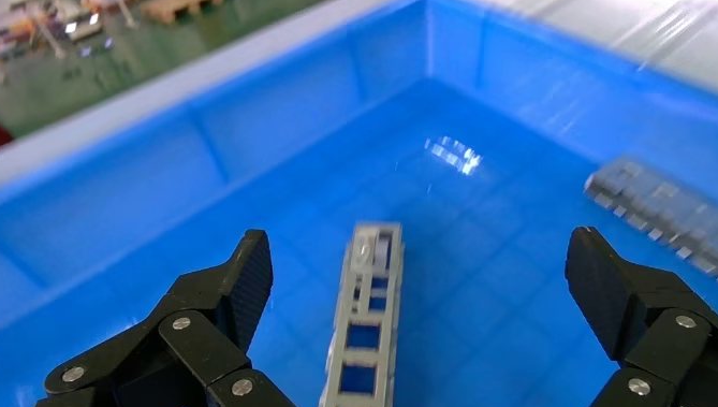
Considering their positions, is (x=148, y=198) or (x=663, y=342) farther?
(x=148, y=198)

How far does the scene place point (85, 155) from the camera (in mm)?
258

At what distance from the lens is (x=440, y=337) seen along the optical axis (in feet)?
0.756

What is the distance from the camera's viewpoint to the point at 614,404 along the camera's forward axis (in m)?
0.076

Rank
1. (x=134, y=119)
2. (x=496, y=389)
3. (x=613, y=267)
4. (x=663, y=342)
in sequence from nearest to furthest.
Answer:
(x=663, y=342) → (x=613, y=267) → (x=496, y=389) → (x=134, y=119)

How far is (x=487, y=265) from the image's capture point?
0.835 feet

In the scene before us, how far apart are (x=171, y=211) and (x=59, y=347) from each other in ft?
0.310

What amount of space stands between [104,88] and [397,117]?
271.3 centimetres

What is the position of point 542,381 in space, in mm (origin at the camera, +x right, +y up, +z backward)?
(85, -83, -209)

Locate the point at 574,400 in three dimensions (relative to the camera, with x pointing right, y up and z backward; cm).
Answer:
(9.8, -8.9, -20.1)

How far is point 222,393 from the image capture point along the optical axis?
0.085 m

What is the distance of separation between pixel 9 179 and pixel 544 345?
14.75 inches

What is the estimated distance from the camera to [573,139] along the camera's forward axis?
302 mm

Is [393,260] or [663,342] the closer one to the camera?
[663,342]

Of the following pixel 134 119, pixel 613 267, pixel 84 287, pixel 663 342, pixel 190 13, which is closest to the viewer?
pixel 663 342

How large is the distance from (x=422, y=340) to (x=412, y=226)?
0.074 meters

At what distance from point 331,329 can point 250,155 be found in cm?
13.4

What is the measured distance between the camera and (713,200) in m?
0.241

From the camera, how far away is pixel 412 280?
255 mm

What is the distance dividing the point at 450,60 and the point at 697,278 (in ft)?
0.732

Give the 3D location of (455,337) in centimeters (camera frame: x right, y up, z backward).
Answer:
(4.9, -6.7, -22.9)

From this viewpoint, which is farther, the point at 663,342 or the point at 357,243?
the point at 357,243

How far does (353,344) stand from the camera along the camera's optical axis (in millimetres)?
207
